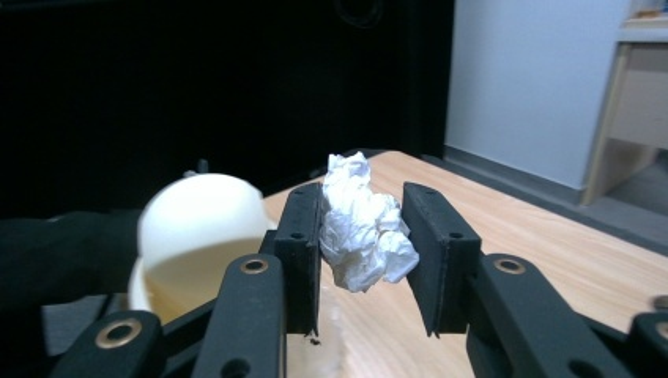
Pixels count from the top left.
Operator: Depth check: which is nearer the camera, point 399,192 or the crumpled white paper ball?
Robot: The crumpled white paper ball
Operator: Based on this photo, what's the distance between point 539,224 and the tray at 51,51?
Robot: Not found
